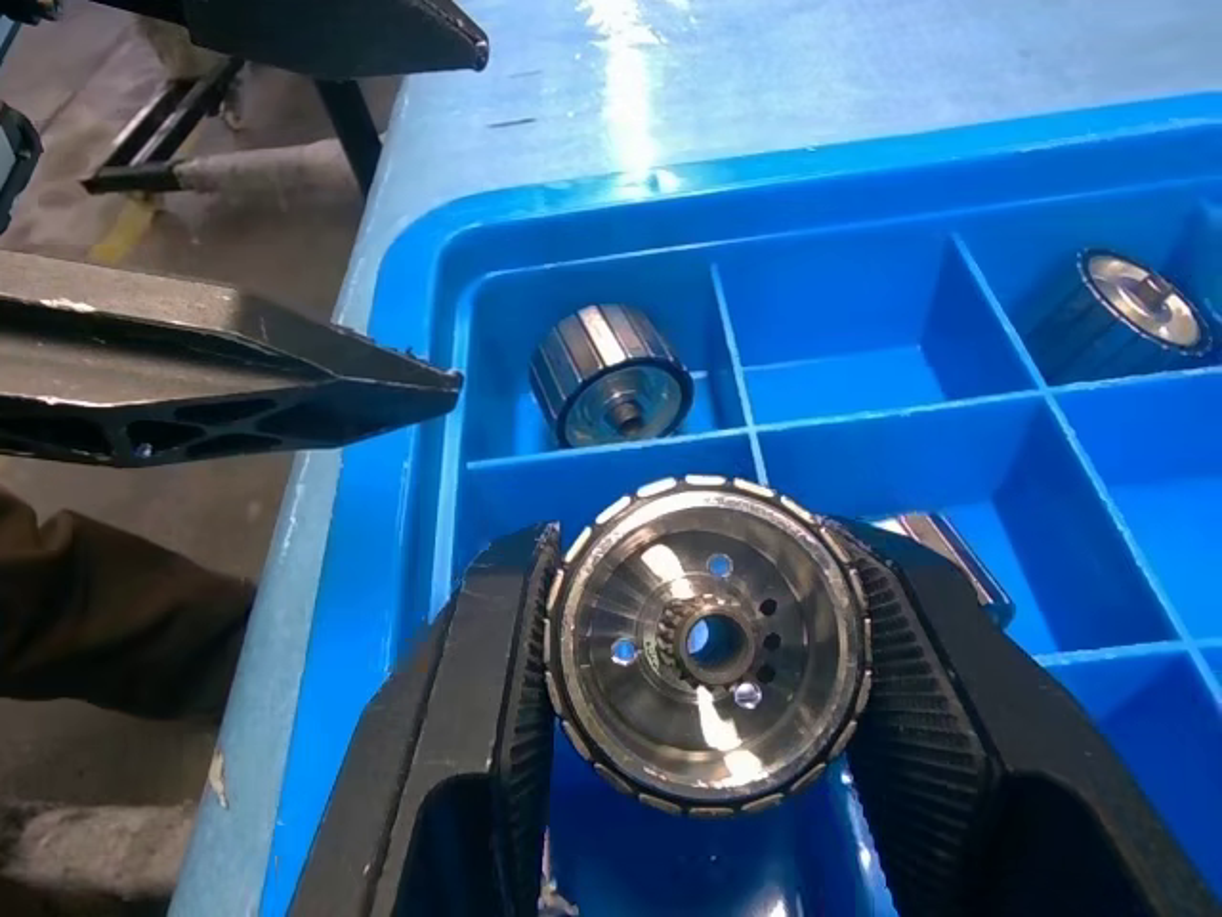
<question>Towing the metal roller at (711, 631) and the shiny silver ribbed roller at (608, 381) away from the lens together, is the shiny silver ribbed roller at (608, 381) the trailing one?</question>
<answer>No.</answer>
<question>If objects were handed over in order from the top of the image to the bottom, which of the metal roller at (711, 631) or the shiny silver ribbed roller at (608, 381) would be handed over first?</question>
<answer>The shiny silver ribbed roller.</answer>
